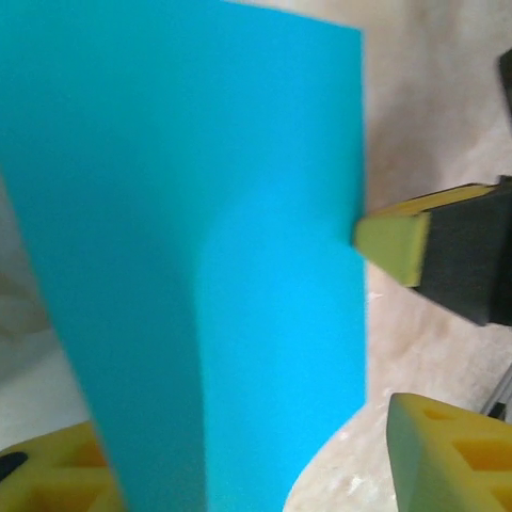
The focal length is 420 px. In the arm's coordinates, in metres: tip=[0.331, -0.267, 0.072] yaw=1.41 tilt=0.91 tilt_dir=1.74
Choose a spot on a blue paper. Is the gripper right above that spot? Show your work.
Blue paper: pixel (178, 139)
Where the gripper would land: (155, 347)
Error right in the image ~ 0.011 m
Error up in the image ~ 0.063 m
Image right, in the arm's axes = (cos(yaw), sin(yaw)) = (cos(1.41), sin(1.41)) = (0.160, 0.987)
Image up, in the arm's axes = (-sin(yaw), cos(yaw)) = (-0.987, 0.160)
Move = error right * image right + error up * image up = 0.011 * (0.160, 0.987) + 0.063 * (-0.987, 0.160) = (-0.060, 0.021) m
New position = tip + move = (0.331, -0.267) + (-0.060, 0.021) = (0.271, -0.246) m
Length of the move = sqrt((-0.060)**2 + 0.021**2) = 0.064 m
Lined up (within 0.02 m)? 0.064 >= 0.02, so no
